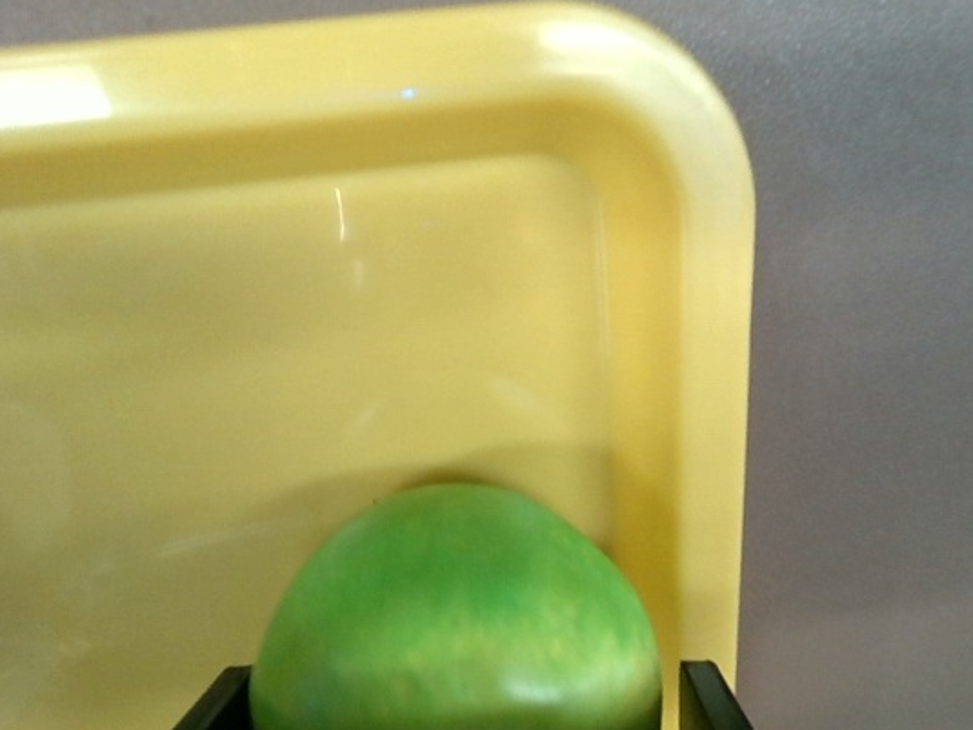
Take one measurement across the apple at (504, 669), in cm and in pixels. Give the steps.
True span ≈ 7.4 cm
Opposite edges: (253, 669), (659, 669)
Apparent span = 659 − 253 = 406 px
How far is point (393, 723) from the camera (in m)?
0.112
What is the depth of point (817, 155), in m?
0.149
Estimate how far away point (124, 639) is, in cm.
17.9
